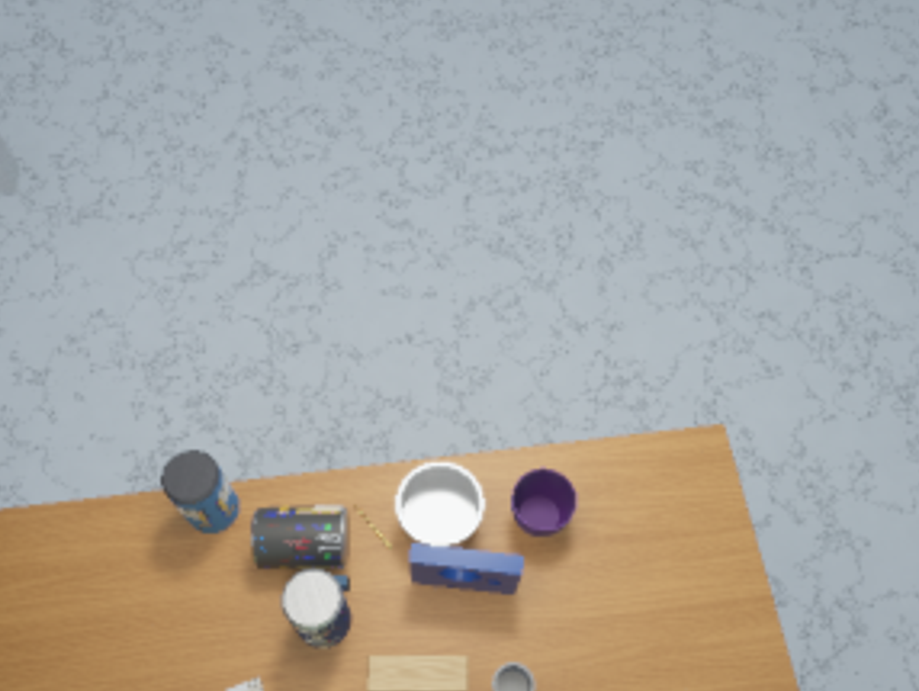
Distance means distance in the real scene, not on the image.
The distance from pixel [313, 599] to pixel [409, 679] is 159 millimetres.
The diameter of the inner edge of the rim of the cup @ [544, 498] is 75 millimetres.
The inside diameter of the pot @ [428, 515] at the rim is 96 millimetres.
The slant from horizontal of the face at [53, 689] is 0°.
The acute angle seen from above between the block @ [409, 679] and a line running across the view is 0°.
